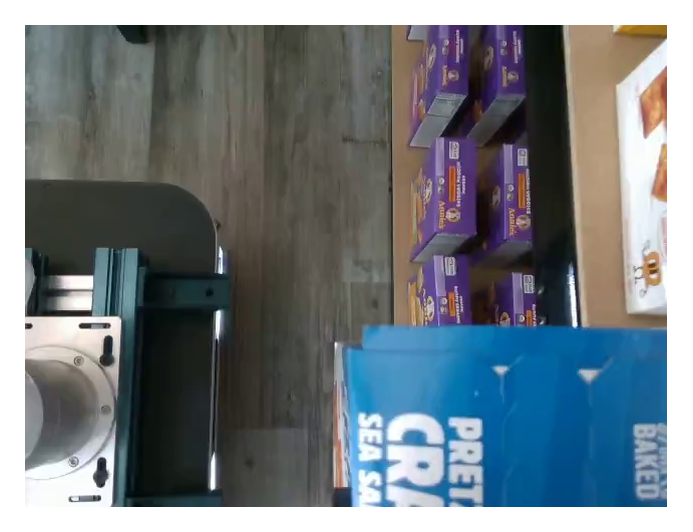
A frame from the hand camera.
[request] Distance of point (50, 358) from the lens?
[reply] 59.7 cm
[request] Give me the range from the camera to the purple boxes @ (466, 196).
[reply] 83.5 cm
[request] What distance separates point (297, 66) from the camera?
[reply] 114.2 cm
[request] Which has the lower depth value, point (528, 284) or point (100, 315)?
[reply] point (100, 315)
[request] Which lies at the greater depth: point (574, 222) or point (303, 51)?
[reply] point (303, 51)
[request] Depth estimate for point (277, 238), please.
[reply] 107.4 cm
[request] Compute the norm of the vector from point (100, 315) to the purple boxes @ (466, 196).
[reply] 48.9 cm
